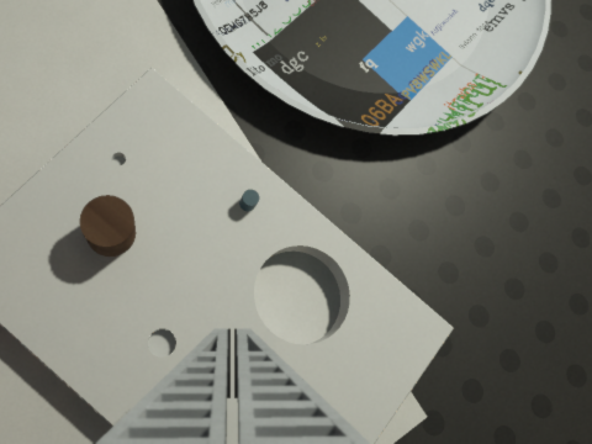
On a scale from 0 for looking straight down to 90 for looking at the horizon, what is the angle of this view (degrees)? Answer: 21°
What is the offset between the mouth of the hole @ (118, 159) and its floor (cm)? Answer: 0.3 centimeters
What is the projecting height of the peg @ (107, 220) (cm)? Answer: 1.7 centimeters
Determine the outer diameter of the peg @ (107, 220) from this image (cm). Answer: 1.6 centimeters
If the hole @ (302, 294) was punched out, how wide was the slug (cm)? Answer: 3.4 centimeters
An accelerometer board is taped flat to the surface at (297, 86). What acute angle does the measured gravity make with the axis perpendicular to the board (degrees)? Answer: 24°
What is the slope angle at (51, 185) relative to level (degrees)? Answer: 0°
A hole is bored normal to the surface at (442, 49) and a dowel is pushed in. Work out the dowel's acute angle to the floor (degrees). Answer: 90°
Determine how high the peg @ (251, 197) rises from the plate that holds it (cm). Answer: 0.7 centimeters
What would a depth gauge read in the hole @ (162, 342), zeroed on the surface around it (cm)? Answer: 0.3 centimeters
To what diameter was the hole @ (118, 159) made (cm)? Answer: 0.5 centimeters
